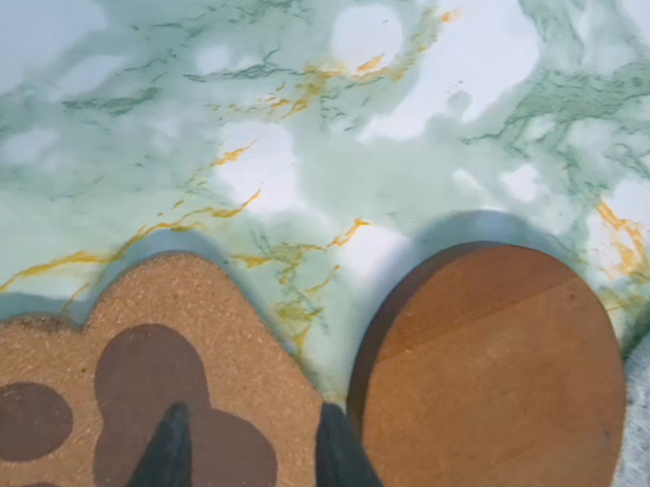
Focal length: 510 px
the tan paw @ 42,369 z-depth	142 millimetres
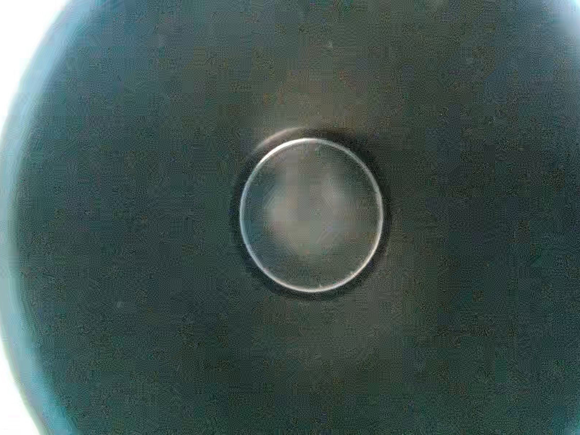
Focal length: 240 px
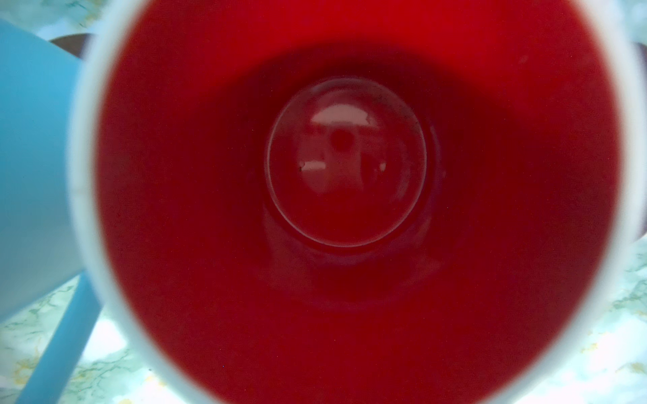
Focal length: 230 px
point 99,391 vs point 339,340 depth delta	78 millimetres
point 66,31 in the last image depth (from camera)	102 millimetres
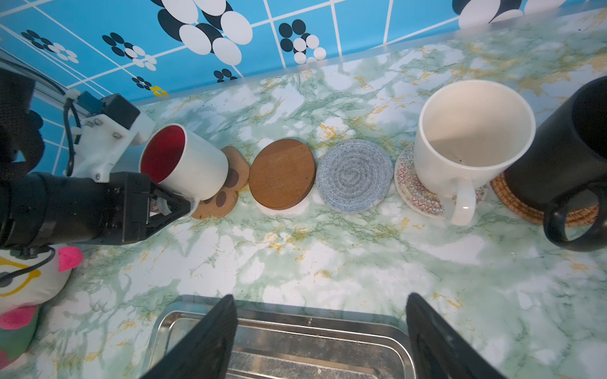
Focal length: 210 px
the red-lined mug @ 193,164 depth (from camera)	278 millimetres
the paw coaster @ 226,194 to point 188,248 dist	101 millimetres
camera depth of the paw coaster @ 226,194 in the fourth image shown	350 millimetres
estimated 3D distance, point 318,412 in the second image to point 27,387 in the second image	56 millimetres
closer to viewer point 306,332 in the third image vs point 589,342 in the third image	point 306,332 in the third image
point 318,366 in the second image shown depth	77 millimetres
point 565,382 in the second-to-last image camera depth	157 millimetres
